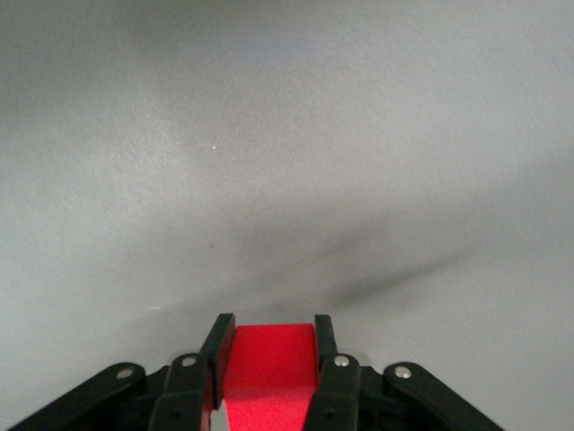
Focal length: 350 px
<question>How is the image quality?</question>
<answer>Slightly grainy, with soft lighting</answer>
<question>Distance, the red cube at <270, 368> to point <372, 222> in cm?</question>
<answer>11.2 cm</answer>
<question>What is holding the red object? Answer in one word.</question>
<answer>Gripper</answer>
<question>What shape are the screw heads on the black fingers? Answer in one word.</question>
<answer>Round</answer>
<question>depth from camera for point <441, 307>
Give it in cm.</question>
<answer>22.0 cm</answer>
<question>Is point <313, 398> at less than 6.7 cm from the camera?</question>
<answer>No</answer>
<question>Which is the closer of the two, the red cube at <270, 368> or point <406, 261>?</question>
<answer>The red cube at <270, 368></answer>
